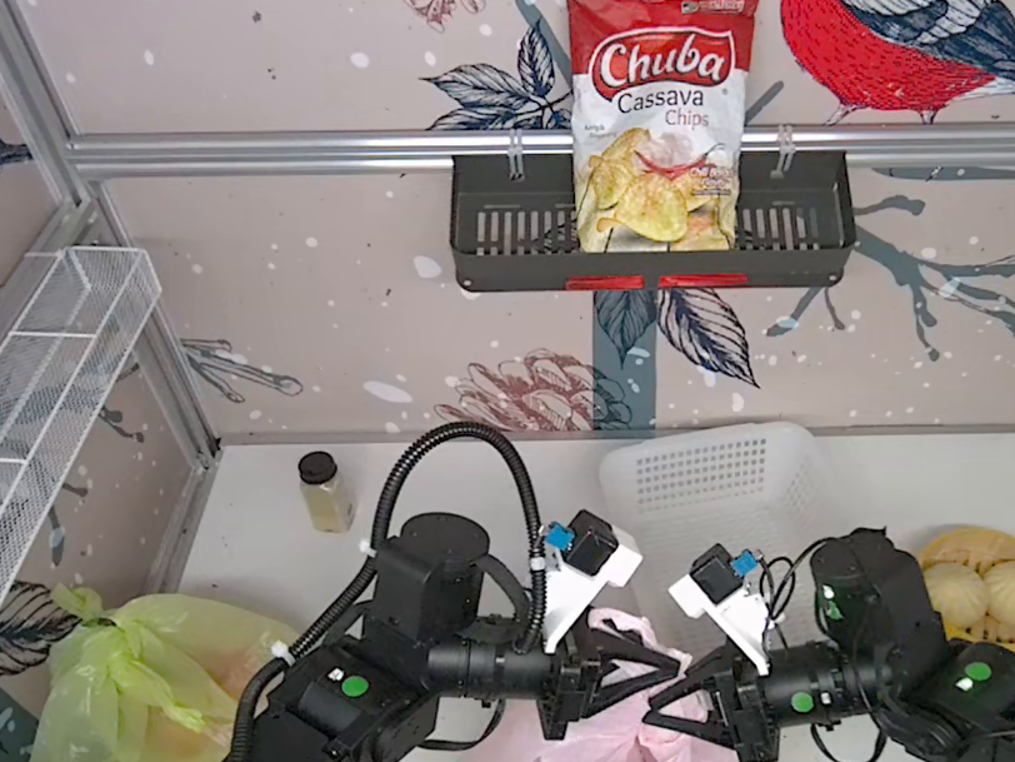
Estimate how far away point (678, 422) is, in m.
1.26
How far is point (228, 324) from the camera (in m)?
1.14
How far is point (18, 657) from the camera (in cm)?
89.3
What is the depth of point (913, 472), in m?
1.22
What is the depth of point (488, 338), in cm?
118.3
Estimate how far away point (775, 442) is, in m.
1.10
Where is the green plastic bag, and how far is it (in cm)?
(138, 711), 81.7 cm
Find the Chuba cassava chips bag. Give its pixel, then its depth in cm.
(656, 71), 86.4 cm
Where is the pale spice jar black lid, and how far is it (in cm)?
(326, 504), 109.2 cm
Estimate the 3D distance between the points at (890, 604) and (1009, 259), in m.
0.72
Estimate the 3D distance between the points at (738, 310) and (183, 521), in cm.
77.9
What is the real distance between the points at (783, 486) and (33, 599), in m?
0.83
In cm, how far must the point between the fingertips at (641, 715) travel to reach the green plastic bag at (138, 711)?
46.2
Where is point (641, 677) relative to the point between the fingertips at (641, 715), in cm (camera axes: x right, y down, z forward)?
-0.2, -3.5, -3.1
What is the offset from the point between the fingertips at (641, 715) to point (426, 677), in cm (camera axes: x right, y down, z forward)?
-14.3, -5.3, -13.0
